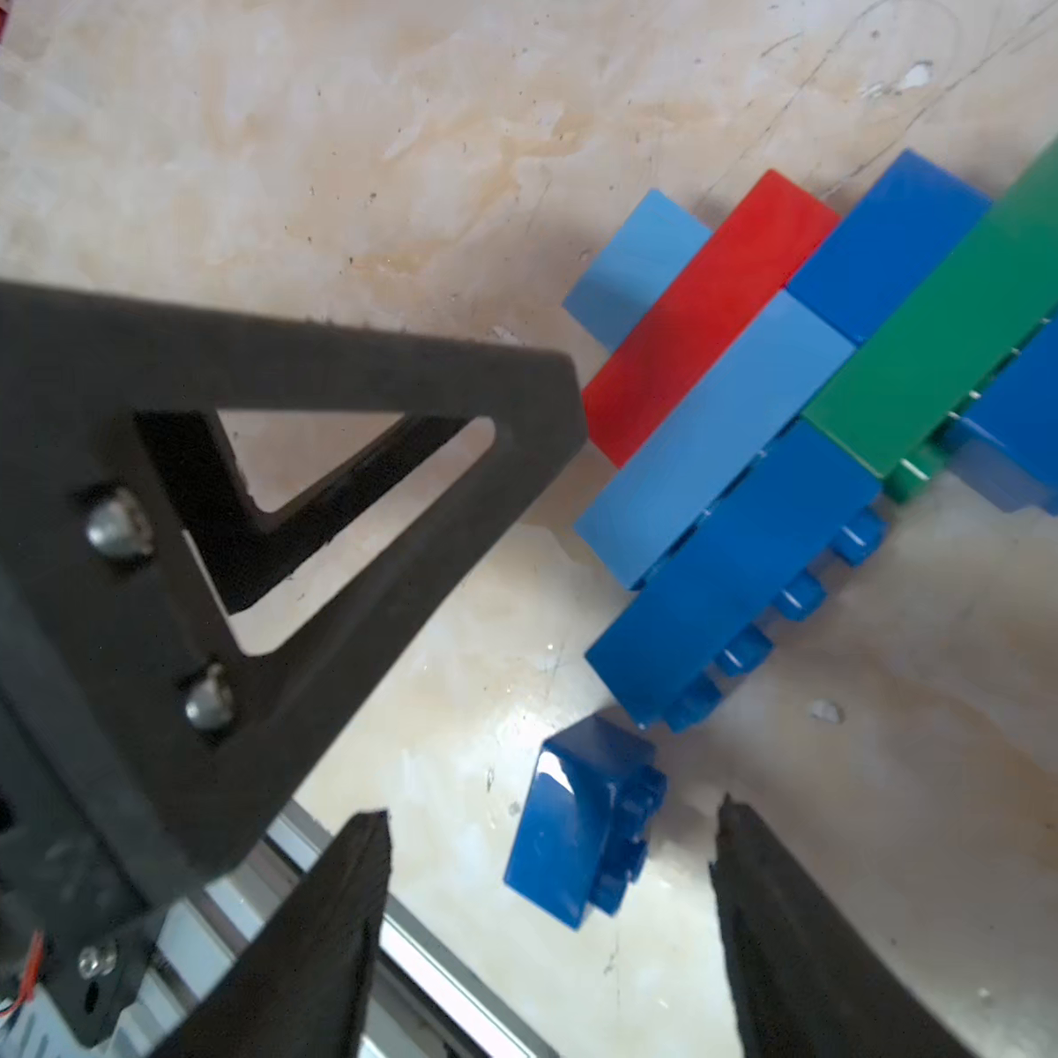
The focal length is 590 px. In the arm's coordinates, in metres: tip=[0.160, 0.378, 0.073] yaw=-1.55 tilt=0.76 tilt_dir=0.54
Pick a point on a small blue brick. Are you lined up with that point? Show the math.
Small blue brick: pixel (594, 795)
Going straight down, the gripper lands at: (605, 814)
Error right in the picture ≈ -0.002 m
Error up in the picture ≈ 0.003 m
Picture right, in the arm's axes = (cos(yaw), sin(yaw)) = (cos(-1.55), sin(-1.55)) = (0.021, -1.000)
Picture up, in the arm's axes = (-sin(yaw), cos(yaw)) = (1.000, 0.021)
Move = error right × picture right + error up × picture up = -0.002 × (0.021, -1.000) + 0.003 × (1.000, 0.021) = (0.003, 0.002) m
Target = tip + move = (0.160, 0.378) + (0.003, 0.002) = (0.163, 0.380) m
Distance to move = √(0.003² + 0.002²) = 0.004 m
Lined up (within 0.02 m)? 0.004 < 0.02, so yes
